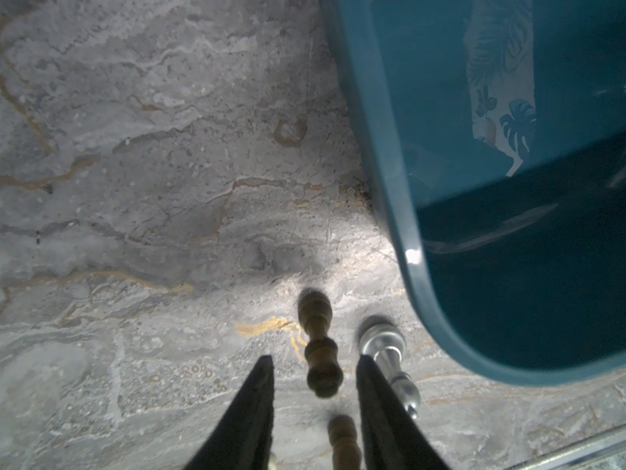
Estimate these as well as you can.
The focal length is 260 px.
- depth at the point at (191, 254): 12.3 cm
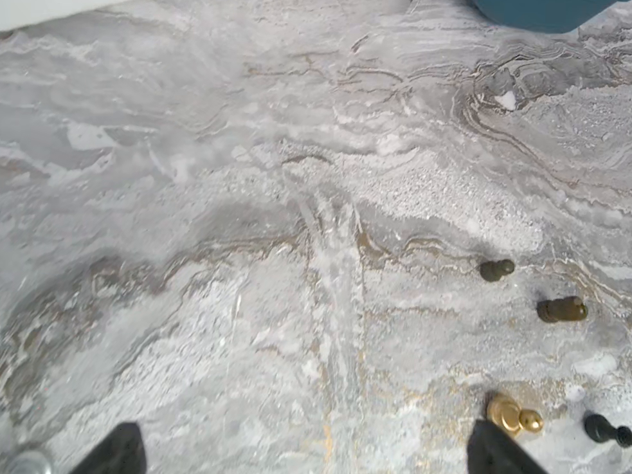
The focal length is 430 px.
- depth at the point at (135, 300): 28.4 cm
